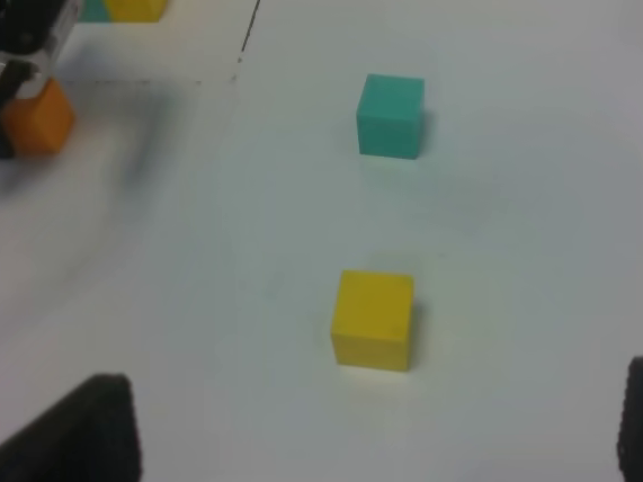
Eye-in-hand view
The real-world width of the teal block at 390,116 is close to 0.04m.
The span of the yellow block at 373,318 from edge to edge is 0.04m.
